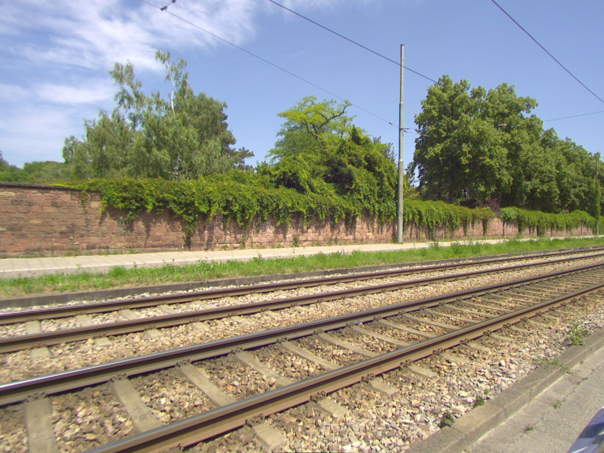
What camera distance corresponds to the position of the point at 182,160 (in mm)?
28550

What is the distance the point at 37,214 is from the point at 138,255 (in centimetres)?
300

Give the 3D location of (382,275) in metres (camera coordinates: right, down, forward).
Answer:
(2.33, 1.36, 10.84)

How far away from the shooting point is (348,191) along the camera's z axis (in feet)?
65.2

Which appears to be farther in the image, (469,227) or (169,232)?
(469,227)

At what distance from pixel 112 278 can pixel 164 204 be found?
6081 millimetres

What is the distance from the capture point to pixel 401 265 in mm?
12681

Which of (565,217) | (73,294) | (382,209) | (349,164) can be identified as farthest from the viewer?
(565,217)

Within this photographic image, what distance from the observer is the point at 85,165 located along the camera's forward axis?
51.8 metres

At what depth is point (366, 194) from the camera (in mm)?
20564

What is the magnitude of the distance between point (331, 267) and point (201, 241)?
5919 millimetres

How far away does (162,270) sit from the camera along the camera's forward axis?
884 cm

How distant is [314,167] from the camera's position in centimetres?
2239

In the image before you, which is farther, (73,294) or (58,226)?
(58,226)

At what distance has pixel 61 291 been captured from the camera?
6.92 meters

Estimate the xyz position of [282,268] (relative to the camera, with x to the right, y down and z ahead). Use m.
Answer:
(-0.53, 1.09, 10.13)

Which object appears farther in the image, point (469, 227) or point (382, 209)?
point (469, 227)

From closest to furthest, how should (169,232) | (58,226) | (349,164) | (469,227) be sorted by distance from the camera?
(58,226), (169,232), (349,164), (469,227)

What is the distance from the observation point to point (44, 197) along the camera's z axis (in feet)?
37.8

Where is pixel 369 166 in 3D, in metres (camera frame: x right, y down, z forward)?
(3.86, -3.34, 21.45)

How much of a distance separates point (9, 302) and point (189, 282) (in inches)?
119

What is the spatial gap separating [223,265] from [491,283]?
7.08 metres

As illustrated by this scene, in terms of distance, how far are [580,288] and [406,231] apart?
14.6 m
